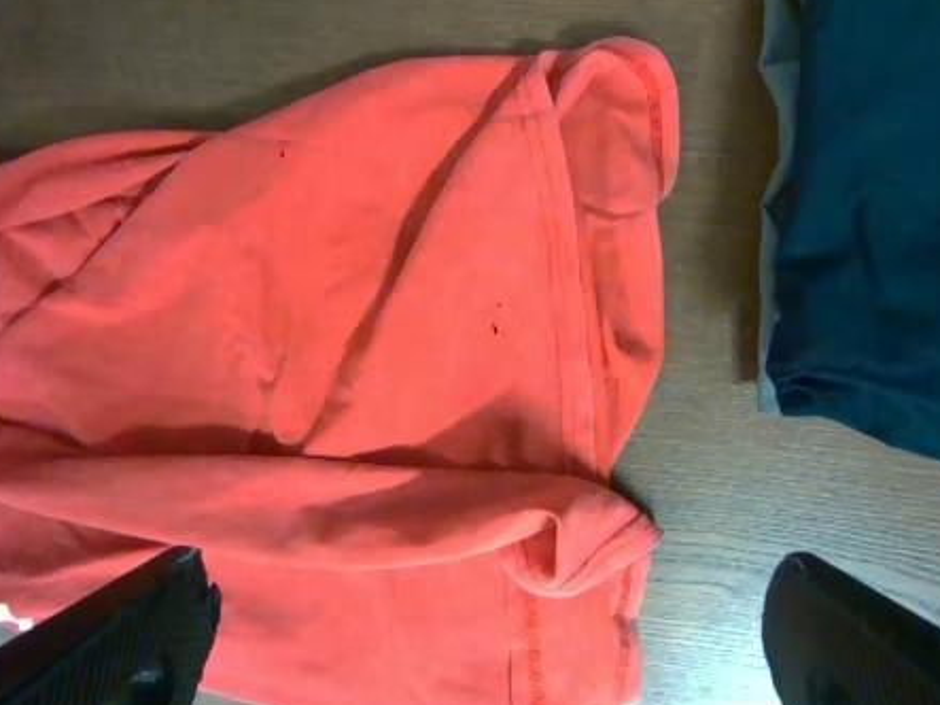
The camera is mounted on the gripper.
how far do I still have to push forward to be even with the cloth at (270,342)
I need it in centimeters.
22.4
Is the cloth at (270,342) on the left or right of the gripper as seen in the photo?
left
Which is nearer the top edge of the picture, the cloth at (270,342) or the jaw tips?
the cloth at (270,342)
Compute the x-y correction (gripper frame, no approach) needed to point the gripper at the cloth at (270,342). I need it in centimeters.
10.5 to the left, 6.9 down
